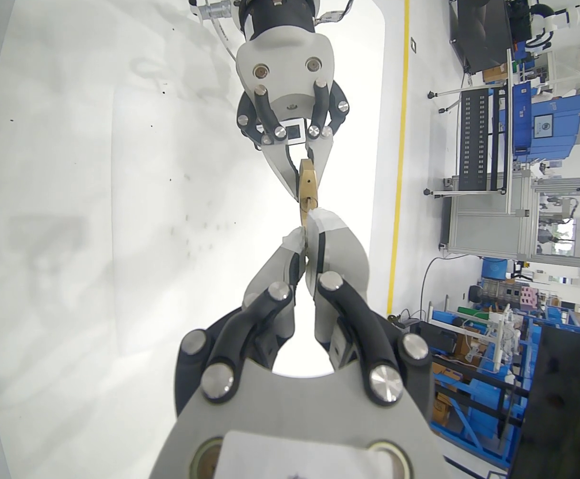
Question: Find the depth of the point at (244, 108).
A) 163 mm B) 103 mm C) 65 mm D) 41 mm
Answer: A) 163 mm

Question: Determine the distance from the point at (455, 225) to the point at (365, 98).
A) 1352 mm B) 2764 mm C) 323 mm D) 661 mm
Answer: B) 2764 mm

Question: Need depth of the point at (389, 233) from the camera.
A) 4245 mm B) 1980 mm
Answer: B) 1980 mm

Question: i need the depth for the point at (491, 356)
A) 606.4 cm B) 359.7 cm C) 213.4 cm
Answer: C) 213.4 cm

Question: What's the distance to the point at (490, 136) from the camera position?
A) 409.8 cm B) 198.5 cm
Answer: B) 198.5 cm

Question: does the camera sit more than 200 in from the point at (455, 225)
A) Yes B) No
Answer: B) No

